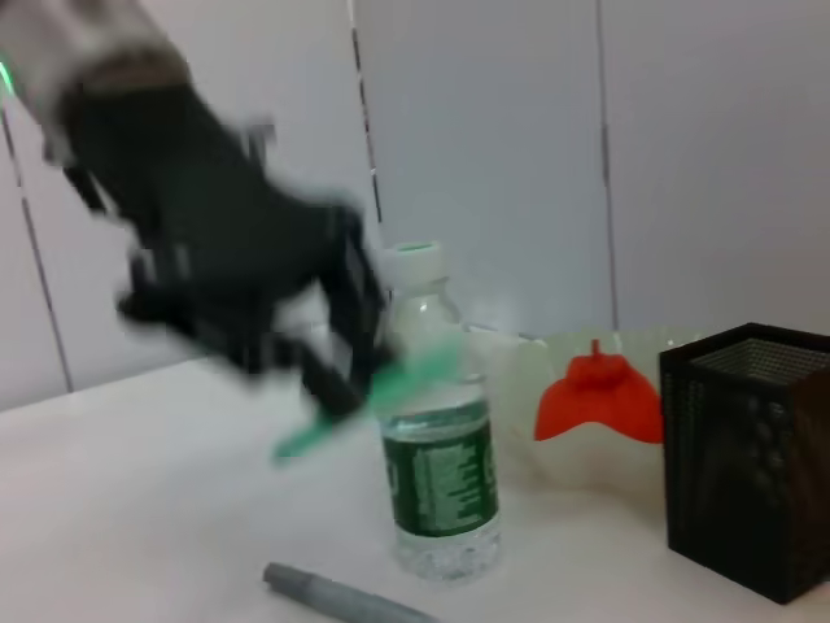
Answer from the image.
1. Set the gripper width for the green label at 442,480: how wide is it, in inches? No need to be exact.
Probably around 2 in.
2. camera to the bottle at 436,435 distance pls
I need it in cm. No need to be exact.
It's roughly 41 cm from the lens.
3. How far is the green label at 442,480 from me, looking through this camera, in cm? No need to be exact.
41 cm.
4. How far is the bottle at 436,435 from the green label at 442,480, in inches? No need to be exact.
My estimate is 1 in.
